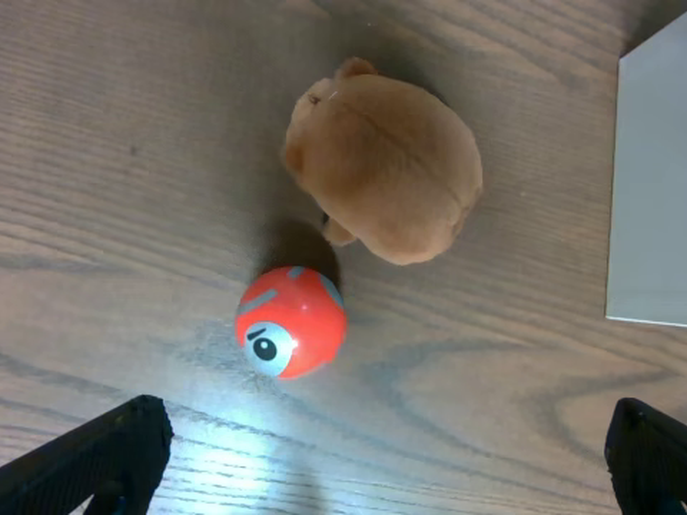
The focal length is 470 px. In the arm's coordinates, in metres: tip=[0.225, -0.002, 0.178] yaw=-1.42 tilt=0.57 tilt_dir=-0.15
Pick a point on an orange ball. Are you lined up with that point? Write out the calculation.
Orange ball: at (289, 319)
Spot straight below the gripper: (326, 348)
Offset right in the image: about -0.018 m
Offset up in the image: about 0.015 m
Image right, in the arm's axes = (cos(yaw), sin(yaw)) = (cos(-1.42), sin(-1.42)) = (0.150, -0.989)
Image up, in the arm's axes = (-sin(yaw), cos(yaw)) = (0.989, 0.150)
Move = offset right * image right + offset up * image up = -0.018 * (0.150, -0.989) + 0.015 * (0.989, 0.150) = (0.012, 0.020) m
New position = tip + move = (0.225, -0.002) + (0.012, 0.020) = (0.237, 0.018) m
Length of the move = sqrt(0.012^2 + 0.020^2) = 0.023 m
Lined up (within 0.02 m)? 0.023 >= 0.02, so no
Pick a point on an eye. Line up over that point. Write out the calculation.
Eye: at (271, 344)
Spot straight below the gripper: (326, 348)
Offset right in the image: about -0.027 m
Offset up in the image: about 0.003 m
Image right, in the arm's axes = (cos(yaw), sin(yaw)) = (cos(-1.42), sin(-1.42)) = (0.150, -0.989)
Image up, in the arm's axes = (-sin(yaw), cos(yaw)) = (0.989, 0.150)
Move = offset right * image right + offset up * image up = -0.027 * (0.150, -0.989) + 0.003 * (0.989, 0.150) = (-0.001, 0.027) m
New position = tip + move = (0.225, -0.002) + (-0.001, 0.027) = (0.224, 0.025) m
Length of the move = sqrt((-0.001)^2 + 0.027^2) = 0.027 m
Lined up already (within 0.02 m)? 0.027 >= 0.02, so no
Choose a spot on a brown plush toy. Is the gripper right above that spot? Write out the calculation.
Brown plush toy: at (382, 155)
Spot straight below the gripper: (326, 348)
Offset right in the image: about 0.022 m
Offset up in the image: about 0.092 m
Image right, in the arm's axes = (cos(yaw), sin(yaw)) = (cos(-1.42), sin(-1.42)) = (0.150, -0.989)
Image up, in the arm's axes = (-sin(yaw), cos(yaw)) = (0.989, 0.150)
Move = offset right * image right + offset up * image up = 0.022 * (0.150, -0.989) + 0.092 * (0.989, 0.150) = (0.094, -0.008) m
New position = tip + move = (0.225, -0.002) + (0.094, -0.008) = (0.319, -0.010) m
Length of the move = sqrt(0.094^2 + (-0.008)^2) = 0.094 m
Lined up (within 0.02 m)? 0.094 >= 0.02, so no
